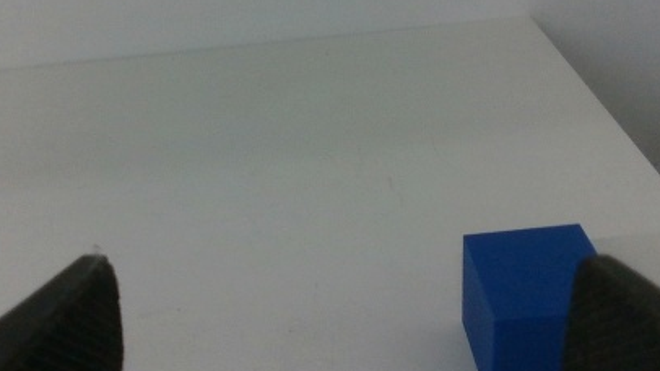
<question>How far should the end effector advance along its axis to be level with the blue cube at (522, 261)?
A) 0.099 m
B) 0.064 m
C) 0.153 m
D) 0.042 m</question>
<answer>C</answer>
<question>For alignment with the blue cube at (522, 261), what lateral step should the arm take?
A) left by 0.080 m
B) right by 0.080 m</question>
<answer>B</answer>
